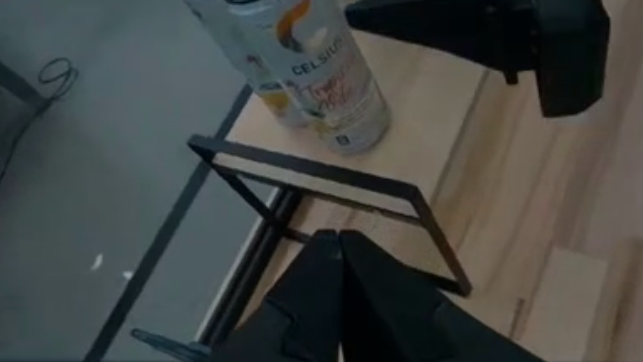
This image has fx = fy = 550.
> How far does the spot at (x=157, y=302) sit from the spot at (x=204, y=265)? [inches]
7 in
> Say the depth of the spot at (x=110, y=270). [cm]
182 cm
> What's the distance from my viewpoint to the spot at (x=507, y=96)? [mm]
554 mm
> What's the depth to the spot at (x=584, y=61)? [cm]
19 cm
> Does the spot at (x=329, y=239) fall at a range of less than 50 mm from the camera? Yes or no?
no
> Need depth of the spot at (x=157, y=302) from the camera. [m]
1.67 m
